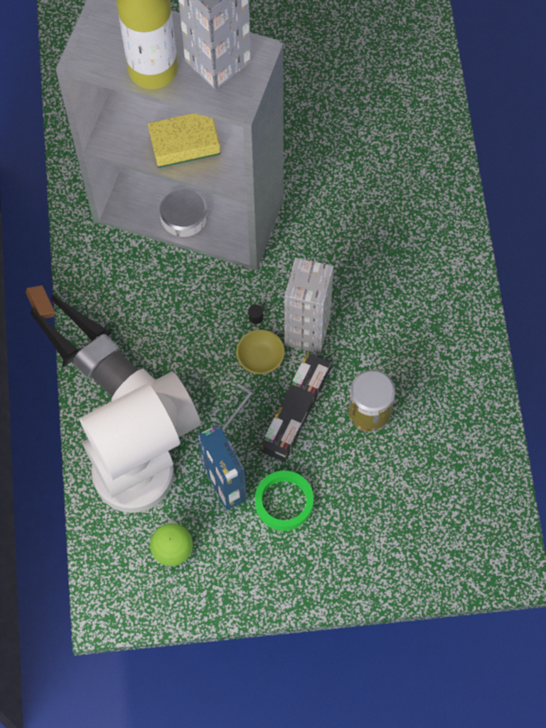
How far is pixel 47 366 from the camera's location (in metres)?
3.488

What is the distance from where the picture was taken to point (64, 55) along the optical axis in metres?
2.412

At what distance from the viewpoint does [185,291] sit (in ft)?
9.251

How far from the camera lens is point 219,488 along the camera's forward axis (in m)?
2.607

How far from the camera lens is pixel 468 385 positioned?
2.748 meters

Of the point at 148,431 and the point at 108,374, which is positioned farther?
the point at 108,374

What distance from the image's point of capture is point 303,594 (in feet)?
8.567

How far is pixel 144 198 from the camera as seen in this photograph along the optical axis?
2.876 meters

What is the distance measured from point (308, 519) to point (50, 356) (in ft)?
3.417

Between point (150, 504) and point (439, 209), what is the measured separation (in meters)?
0.761

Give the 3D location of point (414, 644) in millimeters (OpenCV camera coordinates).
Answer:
(291, 577, 3251)

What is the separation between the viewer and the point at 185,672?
3232 millimetres

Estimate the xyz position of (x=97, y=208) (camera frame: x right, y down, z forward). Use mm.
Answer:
(-314, -278, 2825)

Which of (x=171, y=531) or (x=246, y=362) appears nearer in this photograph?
(x=171, y=531)

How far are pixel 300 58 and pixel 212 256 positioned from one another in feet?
1.469

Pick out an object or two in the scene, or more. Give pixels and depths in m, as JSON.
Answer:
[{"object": "sponge", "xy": [183, 139], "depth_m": 2.599}, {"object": "block", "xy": [40, 301], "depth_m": 2.716}]

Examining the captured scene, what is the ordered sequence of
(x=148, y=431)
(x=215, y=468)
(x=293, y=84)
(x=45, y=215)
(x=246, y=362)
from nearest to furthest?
(x=148, y=431) → (x=215, y=468) → (x=246, y=362) → (x=293, y=84) → (x=45, y=215)

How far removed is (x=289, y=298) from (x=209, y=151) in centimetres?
27.9
